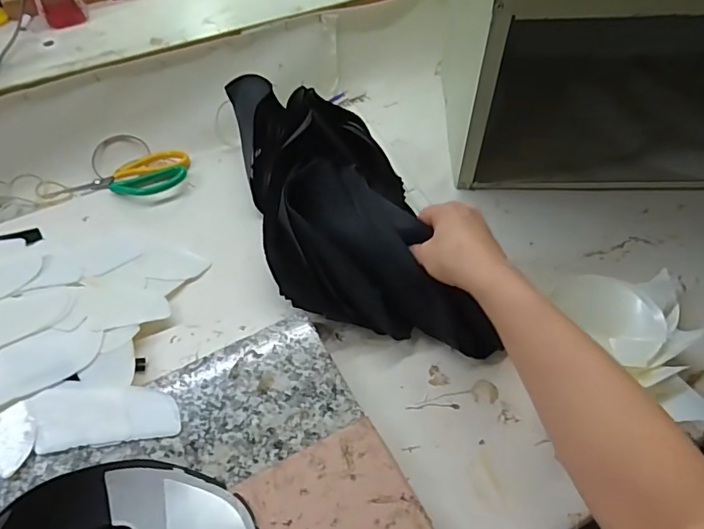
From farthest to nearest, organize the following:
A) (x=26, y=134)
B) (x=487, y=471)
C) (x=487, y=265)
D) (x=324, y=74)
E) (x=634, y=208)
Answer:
(x=324, y=74)
(x=26, y=134)
(x=634, y=208)
(x=487, y=471)
(x=487, y=265)

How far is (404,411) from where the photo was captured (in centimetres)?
47.5

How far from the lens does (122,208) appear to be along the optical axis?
0.64 m

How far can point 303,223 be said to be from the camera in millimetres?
508

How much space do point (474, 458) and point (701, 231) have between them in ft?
1.32

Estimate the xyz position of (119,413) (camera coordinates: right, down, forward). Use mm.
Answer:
(-214, 137, 454)

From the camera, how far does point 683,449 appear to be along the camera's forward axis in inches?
11.65

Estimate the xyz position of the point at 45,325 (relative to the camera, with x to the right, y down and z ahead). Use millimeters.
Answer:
(-316, 63, 508)

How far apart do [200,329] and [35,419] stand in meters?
0.17

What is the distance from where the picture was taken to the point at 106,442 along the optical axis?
1.431 ft

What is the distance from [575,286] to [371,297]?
209 mm

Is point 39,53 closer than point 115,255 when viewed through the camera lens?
No

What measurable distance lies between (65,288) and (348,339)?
12.47 inches

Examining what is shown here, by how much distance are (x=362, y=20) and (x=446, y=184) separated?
361 mm

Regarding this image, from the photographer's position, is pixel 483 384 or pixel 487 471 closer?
pixel 487 471

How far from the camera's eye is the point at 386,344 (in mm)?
514

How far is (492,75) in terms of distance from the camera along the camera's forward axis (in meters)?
0.51

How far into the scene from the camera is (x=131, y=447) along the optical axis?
0.43 m

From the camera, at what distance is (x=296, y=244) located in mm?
505

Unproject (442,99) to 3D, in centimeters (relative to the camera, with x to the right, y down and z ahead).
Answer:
(14.0, -25.5, 76.2)

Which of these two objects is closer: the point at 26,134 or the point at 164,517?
the point at 164,517

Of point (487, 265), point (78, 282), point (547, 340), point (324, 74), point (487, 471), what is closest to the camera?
point (547, 340)

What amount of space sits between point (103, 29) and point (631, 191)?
0.78 m
